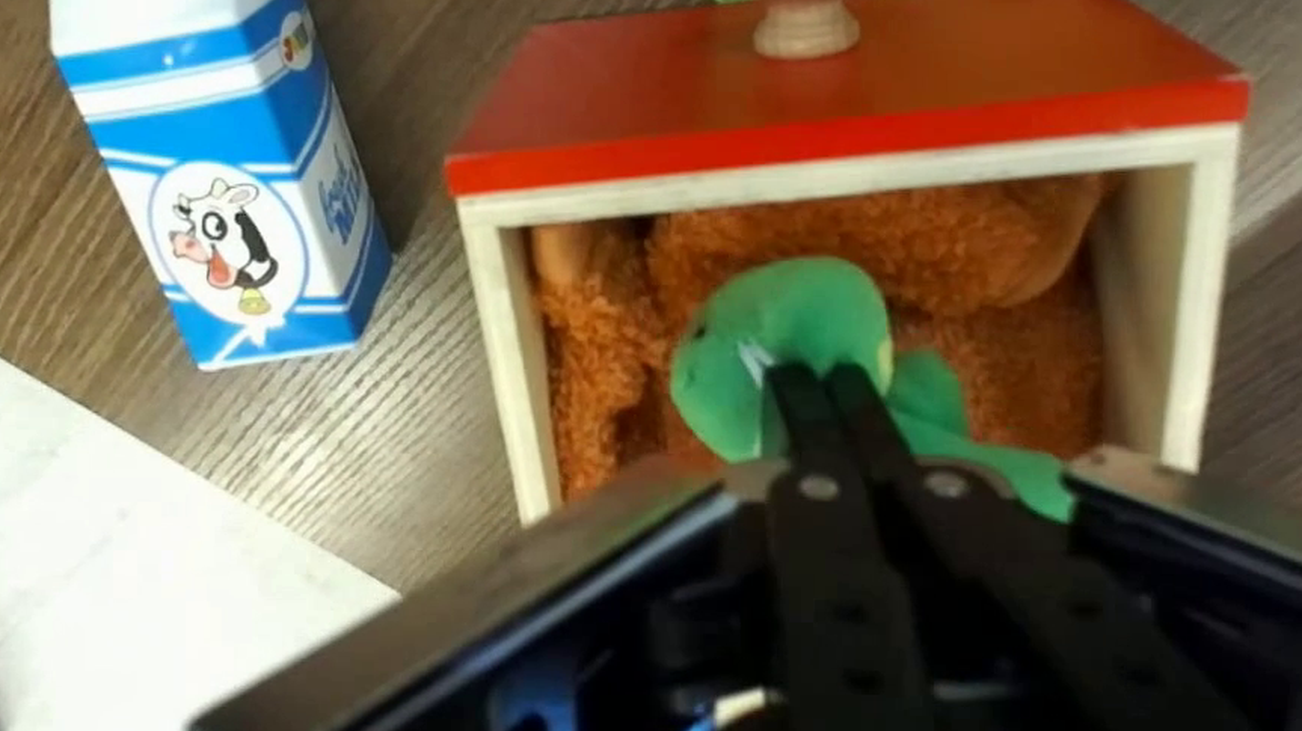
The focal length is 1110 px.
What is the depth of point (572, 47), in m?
0.226
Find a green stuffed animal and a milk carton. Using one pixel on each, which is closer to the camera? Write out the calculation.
Green stuffed animal: pixel (795, 311), depth: about 17.1 cm
Milk carton: pixel (178, 14), depth: about 21.2 cm
Depths: 17.1 < 21.2
Answer: green stuffed animal
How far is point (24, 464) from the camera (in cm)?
128.2
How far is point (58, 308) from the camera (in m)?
0.301
